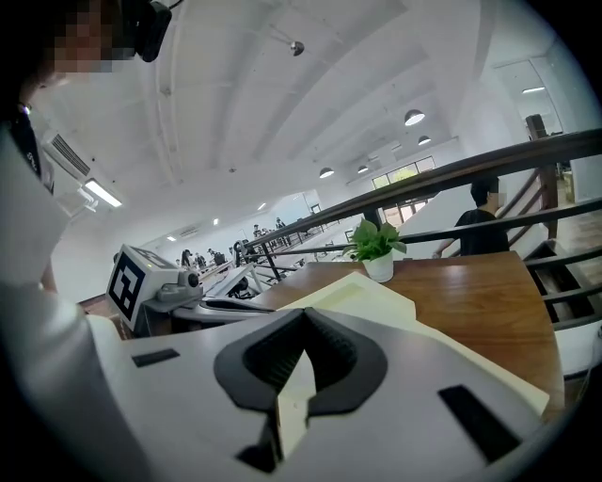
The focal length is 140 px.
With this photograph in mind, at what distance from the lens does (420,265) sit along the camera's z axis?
389mm

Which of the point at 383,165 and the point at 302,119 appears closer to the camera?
the point at 302,119

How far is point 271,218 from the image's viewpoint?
5157 mm

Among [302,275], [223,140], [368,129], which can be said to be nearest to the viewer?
[302,275]

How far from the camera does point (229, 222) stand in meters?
4.593

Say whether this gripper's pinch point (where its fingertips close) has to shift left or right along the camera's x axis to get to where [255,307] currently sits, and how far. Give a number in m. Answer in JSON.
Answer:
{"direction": "left", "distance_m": 0.048}

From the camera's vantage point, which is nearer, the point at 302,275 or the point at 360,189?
the point at 302,275

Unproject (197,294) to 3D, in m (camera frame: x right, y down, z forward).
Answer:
(-0.134, 0.069, 0.148)

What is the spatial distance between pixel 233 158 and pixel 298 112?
7.140ft

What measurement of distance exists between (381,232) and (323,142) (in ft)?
15.994

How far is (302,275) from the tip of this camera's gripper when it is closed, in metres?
0.666

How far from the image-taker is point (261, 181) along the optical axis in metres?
4.427

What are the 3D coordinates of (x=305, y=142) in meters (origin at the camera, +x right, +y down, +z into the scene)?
(0.050, -2.994, 3.935)

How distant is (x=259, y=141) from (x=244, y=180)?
134.5cm

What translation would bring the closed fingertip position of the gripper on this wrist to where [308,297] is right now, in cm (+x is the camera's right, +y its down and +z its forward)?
(2.4, 12.9, 31.4)

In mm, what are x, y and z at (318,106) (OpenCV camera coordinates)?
(354, -3169, 2682)

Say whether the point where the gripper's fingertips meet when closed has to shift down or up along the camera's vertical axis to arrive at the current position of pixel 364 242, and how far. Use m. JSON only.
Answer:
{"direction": "up", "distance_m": 0.042}

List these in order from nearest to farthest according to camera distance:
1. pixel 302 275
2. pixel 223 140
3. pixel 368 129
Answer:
pixel 302 275
pixel 223 140
pixel 368 129

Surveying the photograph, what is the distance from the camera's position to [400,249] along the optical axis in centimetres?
33.8

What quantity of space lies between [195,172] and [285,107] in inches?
119.27

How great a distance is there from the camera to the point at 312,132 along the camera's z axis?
3548mm

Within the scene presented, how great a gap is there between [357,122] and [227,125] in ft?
11.750

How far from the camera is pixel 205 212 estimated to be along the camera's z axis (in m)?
3.899

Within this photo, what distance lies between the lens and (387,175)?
517.6 cm

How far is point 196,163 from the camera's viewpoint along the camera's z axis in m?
3.014

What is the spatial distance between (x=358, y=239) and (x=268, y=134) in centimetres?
401.6
